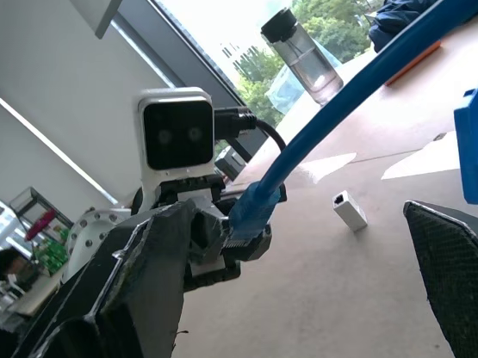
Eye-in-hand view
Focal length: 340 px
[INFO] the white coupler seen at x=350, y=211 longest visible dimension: 40 mm
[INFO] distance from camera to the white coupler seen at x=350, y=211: 310 mm
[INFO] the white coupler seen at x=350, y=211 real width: 19 mm
